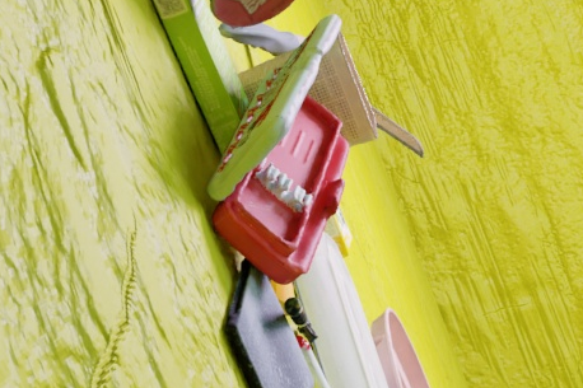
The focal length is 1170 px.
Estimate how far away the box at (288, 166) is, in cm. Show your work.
Endpoints: (341, 22), (231, 247)
True size ≈ 17.6 cm
Size in pixels = sqrt((341 - 231)^2 + (247 - 22)^2) = 250 px
Depth = focal length * true size / size in pixels = 1170 * 17.6 / 250 = 82.4 cm
